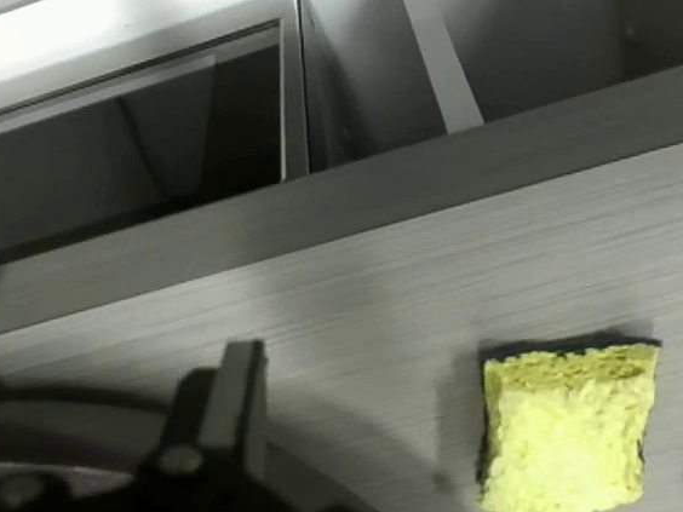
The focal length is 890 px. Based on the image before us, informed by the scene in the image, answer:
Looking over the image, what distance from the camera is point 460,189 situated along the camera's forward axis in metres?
0.247

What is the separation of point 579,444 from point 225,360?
16.9 centimetres

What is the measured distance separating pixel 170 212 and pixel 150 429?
19.0 centimetres

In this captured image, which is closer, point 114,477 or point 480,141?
point 114,477

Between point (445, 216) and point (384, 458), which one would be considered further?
point (384, 458)

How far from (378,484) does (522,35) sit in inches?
17.81

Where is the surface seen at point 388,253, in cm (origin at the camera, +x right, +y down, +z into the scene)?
(1.3, -0.1, 25.1)

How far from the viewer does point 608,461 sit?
283mm

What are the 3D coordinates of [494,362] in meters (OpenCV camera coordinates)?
(0.046, 0.032, 0.269)

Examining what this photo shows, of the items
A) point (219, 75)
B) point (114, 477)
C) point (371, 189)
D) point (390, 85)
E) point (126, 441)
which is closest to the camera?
point (114, 477)

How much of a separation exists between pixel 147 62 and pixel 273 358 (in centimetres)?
37.0

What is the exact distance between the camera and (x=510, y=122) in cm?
26.5

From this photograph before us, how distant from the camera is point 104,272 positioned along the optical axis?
0.884 feet

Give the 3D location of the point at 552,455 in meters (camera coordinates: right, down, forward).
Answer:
(0.067, 0.063, 0.280)

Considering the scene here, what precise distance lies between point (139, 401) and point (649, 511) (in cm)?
19.2

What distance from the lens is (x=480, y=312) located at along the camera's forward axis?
0.876 feet

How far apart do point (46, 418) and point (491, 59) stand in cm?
51.4

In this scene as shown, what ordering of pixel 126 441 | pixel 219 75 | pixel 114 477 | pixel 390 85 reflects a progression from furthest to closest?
1. pixel 390 85
2. pixel 219 75
3. pixel 126 441
4. pixel 114 477

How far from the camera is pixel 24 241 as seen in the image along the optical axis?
44.6 centimetres

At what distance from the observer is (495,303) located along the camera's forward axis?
0.265 m

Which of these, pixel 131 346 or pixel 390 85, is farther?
pixel 390 85

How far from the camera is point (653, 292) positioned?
26.6 centimetres

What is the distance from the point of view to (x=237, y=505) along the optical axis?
10.6 centimetres
